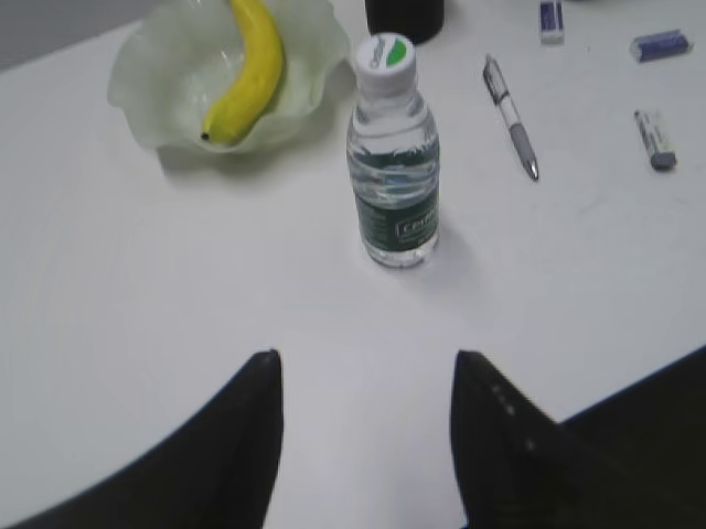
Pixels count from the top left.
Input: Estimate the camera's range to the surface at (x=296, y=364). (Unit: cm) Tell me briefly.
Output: Maybe 37.8 centimetres.
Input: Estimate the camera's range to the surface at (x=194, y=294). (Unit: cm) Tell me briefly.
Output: Maybe 41.9 centimetres.
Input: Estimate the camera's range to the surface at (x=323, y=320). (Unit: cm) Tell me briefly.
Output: Maybe 39.3 centimetres.
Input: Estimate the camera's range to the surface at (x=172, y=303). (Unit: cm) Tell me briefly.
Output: Maybe 41.7 centimetres.
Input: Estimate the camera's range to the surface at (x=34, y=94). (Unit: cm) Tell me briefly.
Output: Maybe 57.4 centimetres.
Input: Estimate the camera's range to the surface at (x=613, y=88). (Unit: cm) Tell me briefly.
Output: Maybe 47.7 centimetres.
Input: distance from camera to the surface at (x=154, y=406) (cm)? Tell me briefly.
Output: Approximately 37.5 centimetres.
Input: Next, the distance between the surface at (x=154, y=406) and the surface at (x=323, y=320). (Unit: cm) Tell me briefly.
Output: About 12.9 centimetres apart.
